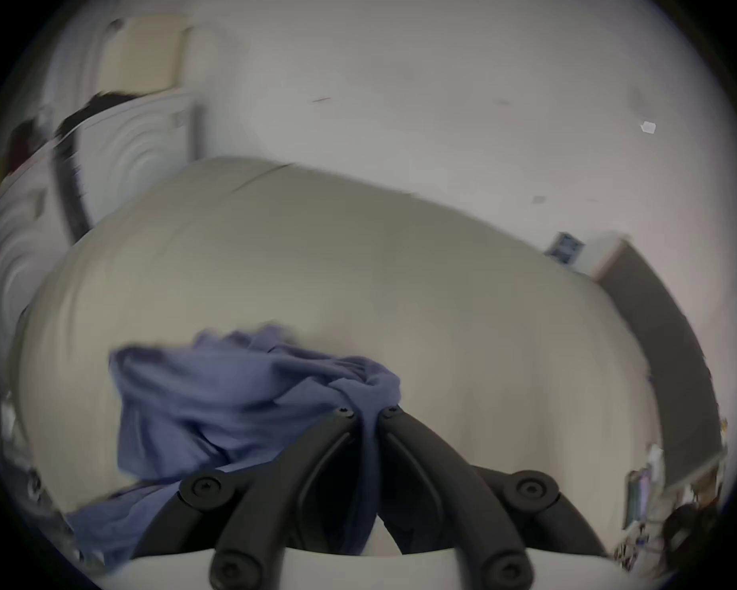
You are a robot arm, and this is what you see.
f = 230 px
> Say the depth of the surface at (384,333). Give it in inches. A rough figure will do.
13 inches.
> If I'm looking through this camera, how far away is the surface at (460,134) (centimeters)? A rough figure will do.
64 centimeters.
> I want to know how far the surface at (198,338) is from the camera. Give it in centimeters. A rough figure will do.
25 centimeters.
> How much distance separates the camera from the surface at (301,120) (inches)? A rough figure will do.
27 inches.
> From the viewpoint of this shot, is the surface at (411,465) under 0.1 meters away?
Yes.
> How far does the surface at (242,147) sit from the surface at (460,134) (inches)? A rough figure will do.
35 inches.
